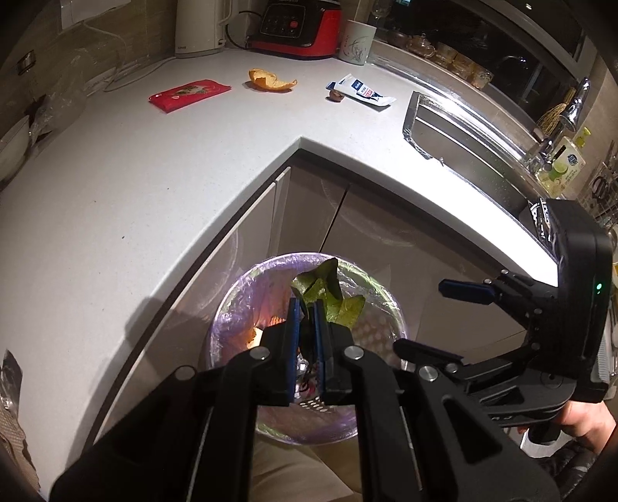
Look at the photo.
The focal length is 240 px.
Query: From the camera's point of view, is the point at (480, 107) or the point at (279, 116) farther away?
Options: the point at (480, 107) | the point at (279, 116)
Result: the point at (480, 107)
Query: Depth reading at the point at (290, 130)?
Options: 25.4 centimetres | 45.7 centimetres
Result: 25.4 centimetres
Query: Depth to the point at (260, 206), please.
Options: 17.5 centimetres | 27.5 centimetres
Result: 27.5 centimetres
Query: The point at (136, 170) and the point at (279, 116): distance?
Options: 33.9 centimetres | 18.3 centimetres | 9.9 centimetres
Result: 18.3 centimetres
